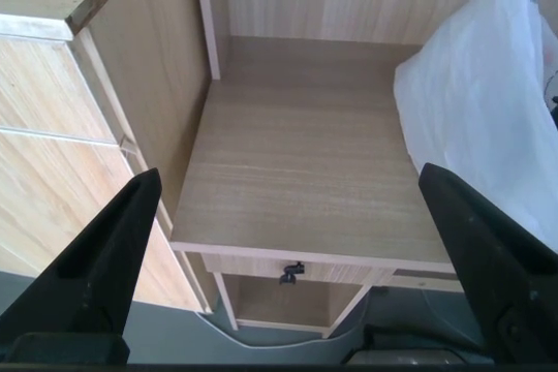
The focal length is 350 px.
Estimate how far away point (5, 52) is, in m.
0.306
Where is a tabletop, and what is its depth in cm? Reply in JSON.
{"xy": [278, 103], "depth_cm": 58.8}
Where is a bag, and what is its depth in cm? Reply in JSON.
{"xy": [486, 103], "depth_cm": 37.7}
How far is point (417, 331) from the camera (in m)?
1.056
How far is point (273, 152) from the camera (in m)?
0.527
